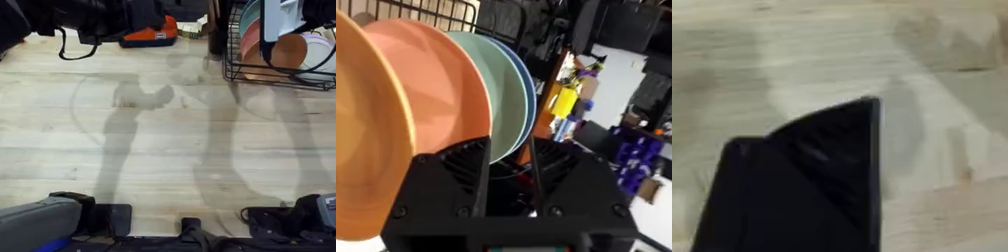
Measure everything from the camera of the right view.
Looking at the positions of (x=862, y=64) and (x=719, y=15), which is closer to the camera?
(x=719, y=15)

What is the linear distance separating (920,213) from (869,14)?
0.159 meters

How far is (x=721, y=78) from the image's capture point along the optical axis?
377 millimetres

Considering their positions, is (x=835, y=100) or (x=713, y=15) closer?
(x=713, y=15)

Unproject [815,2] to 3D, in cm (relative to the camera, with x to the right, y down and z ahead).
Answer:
(-1.7, -9.0, 40.1)

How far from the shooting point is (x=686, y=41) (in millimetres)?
369

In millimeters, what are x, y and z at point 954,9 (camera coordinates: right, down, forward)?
(94, -96, 444)

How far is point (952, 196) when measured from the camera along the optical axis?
442 millimetres

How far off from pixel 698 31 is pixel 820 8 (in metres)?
0.088

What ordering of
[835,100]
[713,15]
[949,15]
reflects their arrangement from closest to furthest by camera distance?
1. [713,15]
2. [835,100]
3. [949,15]

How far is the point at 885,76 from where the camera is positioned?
0.421 meters

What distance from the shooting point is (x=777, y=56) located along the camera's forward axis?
0.391 metres

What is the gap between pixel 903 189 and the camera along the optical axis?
426 mm

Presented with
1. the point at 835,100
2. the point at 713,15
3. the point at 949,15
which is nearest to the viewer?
the point at 713,15

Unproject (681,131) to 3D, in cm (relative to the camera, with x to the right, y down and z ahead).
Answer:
(-10.2, 0.3, 36.8)

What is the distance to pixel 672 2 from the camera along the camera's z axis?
0.366m

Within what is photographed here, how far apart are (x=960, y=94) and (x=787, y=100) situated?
0.145m

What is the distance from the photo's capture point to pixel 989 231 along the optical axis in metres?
0.454

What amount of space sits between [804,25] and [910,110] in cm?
10.5

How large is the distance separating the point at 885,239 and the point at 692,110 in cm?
16.9

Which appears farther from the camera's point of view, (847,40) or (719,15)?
(847,40)

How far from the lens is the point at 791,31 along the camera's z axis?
395 millimetres

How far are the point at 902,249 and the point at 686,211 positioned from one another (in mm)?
161
